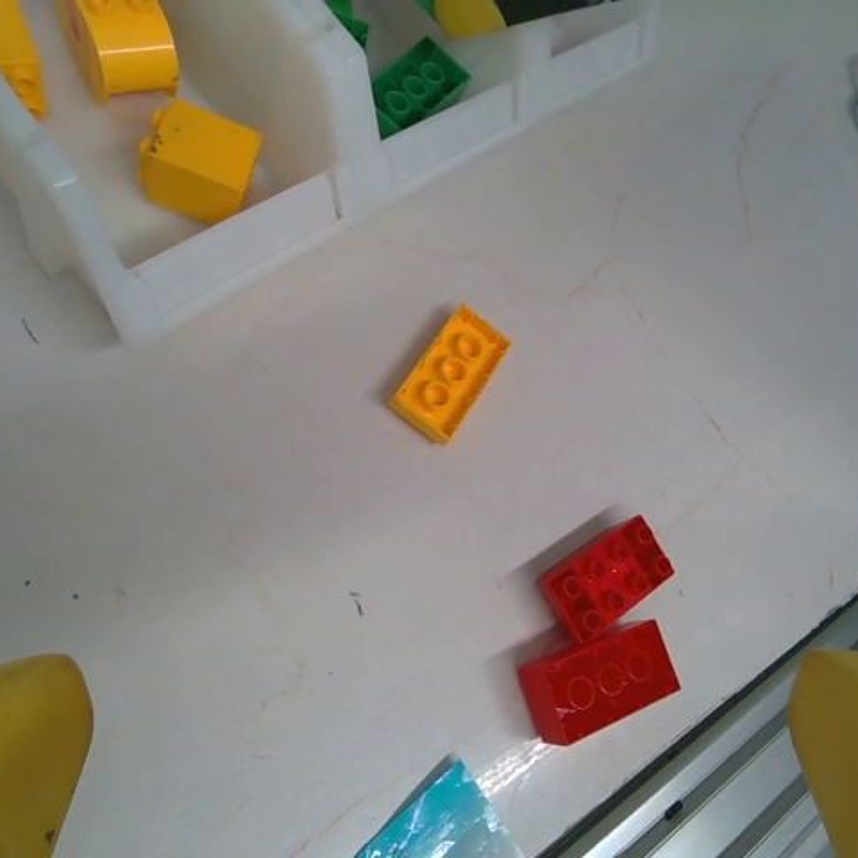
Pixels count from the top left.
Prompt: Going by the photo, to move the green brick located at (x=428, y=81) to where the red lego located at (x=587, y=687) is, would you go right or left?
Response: right

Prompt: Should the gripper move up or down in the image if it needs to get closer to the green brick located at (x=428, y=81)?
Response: up

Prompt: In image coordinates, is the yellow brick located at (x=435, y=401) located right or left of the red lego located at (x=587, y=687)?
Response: left

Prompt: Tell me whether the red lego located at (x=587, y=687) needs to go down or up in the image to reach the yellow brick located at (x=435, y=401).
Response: up

